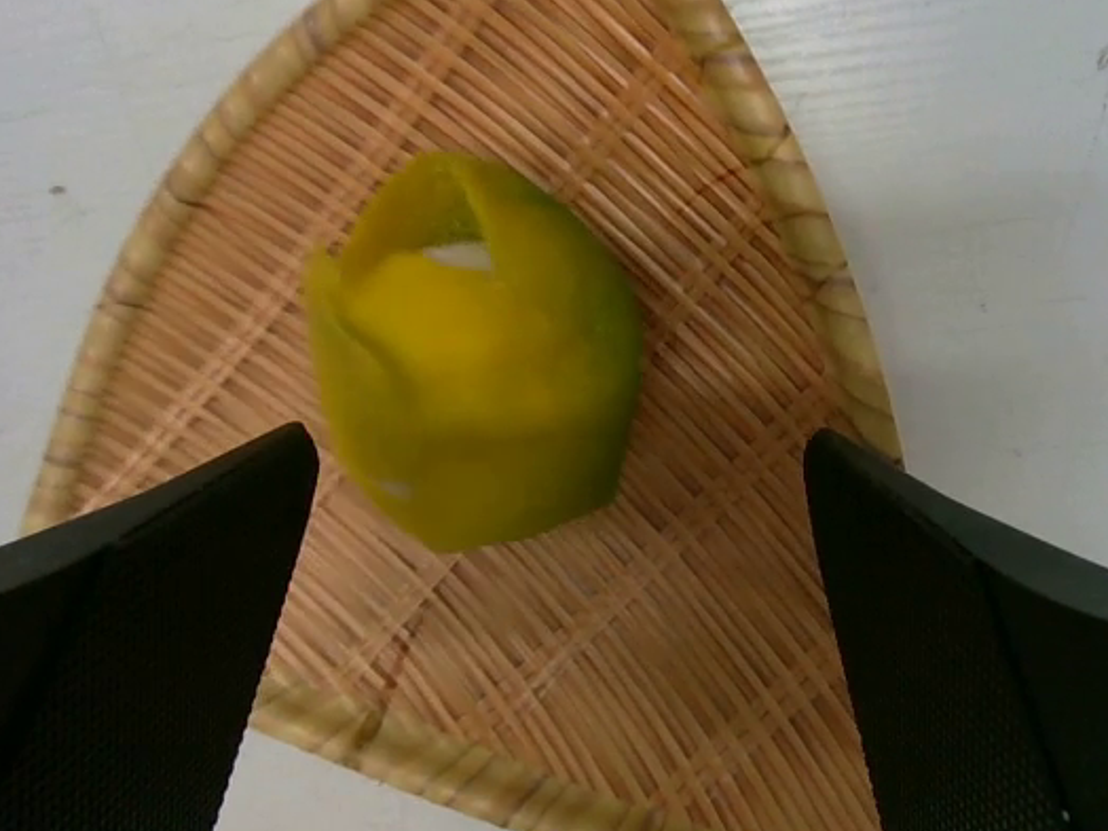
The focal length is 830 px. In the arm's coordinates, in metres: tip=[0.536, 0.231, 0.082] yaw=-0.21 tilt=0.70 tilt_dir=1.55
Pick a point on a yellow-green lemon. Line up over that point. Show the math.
Yellow-green lemon: at (476, 339)
Going straight down, the gripper lands at: (562, 435)
Offset right in the picture ~ -0.016 m
Offset up in the picture ~ 0.018 m
Picture right, in the arm's axes = (cos(yaw), sin(yaw)) = (cos(-0.21), sin(-0.21)) = (0.978, -0.208)
Picture up, in the arm's axes = (-sin(yaw), cos(yaw)) = (0.208, 0.978)
Move = offset right * picture right + offset up * picture up = -0.016 * (0.978, -0.208) + 0.018 * (0.208, 0.978) = (-0.012, 0.021) m
Goal = tip + move = (0.536, 0.231) + (-0.012, 0.021) = (0.524, 0.252) m
Distance to move = sqrt((-0.012)**2 + 0.021**2) = 0.024 m
Lined up before moving (within 0.02 m)? 0.024 >= 0.02, so no
